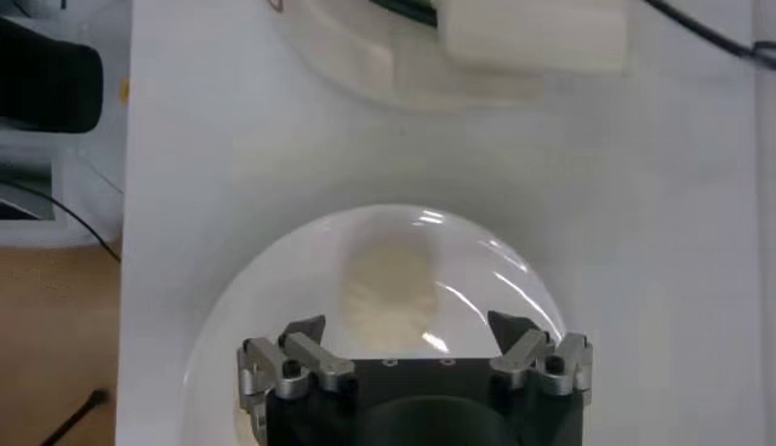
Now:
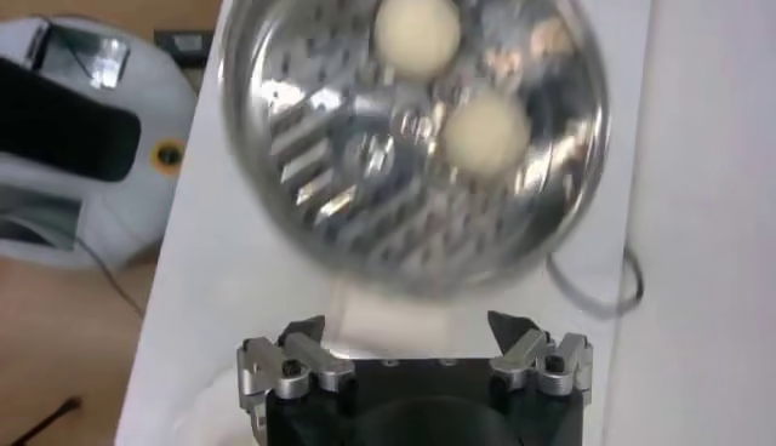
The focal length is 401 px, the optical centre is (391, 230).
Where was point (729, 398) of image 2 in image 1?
out of view
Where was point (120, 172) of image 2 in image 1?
[90, 121]
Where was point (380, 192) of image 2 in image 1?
out of view
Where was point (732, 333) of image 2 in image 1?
out of view
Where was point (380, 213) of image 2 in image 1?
out of view
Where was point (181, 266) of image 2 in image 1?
[161, 135]
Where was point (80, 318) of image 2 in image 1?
[87, 303]
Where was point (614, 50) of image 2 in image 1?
out of view
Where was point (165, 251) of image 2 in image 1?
[135, 118]
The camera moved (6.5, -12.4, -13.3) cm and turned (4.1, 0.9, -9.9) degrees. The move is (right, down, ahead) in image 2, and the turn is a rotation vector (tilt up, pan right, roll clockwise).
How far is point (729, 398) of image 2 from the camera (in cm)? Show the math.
Match in image 1: out of view, so can't triangulate
Depth by eye ≈ 46.6 cm
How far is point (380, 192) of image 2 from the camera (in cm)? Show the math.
Match in image 1: out of view, so can't triangulate
Depth by eye ≈ 35.0 cm
